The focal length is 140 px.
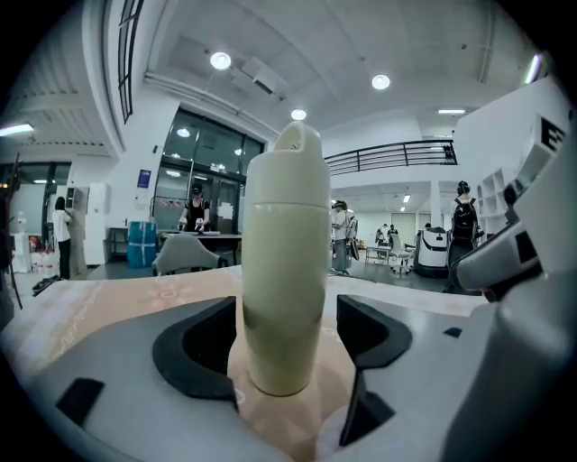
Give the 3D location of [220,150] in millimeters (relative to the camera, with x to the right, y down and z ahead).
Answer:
(-2353, -2751, 3984)

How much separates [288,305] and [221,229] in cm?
469.6

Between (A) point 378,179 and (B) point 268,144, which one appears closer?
(A) point 378,179

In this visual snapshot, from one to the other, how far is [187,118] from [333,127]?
17.087ft

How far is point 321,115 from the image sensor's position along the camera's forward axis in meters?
4.182

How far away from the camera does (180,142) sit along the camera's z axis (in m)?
2.961

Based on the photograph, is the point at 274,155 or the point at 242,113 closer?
the point at 274,155

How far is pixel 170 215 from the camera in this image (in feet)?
9.494

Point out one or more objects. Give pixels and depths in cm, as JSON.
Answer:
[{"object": "bottle", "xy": [284, 271], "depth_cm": 7.1}]

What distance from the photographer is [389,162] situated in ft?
11.127

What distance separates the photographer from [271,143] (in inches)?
203.03

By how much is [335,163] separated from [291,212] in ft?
17.560

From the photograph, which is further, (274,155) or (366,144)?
(366,144)

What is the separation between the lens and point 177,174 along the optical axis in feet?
9.940

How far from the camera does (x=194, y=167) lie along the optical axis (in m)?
3.348

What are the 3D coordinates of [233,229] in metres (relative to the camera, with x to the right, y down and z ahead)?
(-1.948, -0.030, 4.526)

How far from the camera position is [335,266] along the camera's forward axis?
2.757m

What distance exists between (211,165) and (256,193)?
4.909m
